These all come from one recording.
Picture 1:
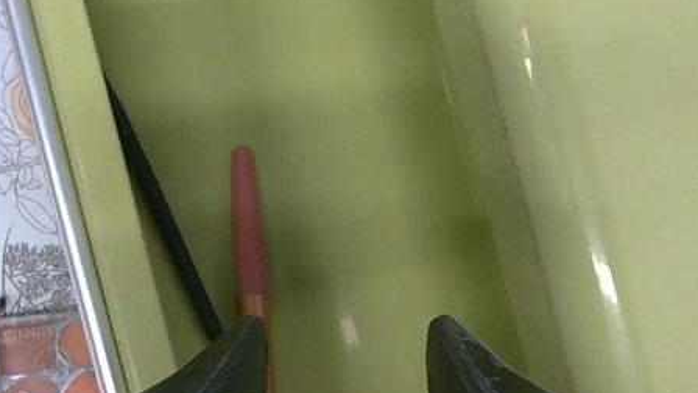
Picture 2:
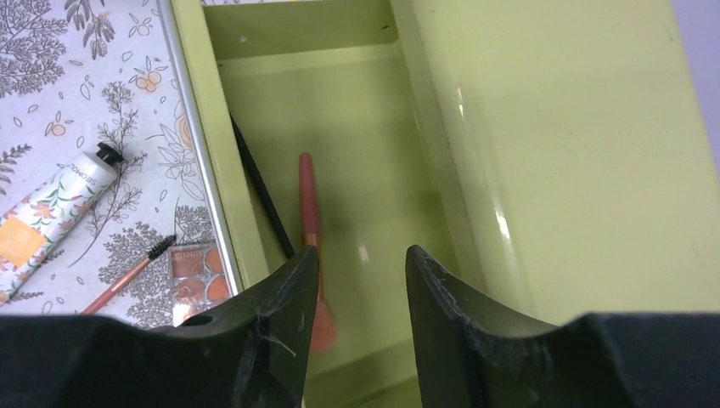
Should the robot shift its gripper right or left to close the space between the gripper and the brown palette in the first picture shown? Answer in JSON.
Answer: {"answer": "left"}
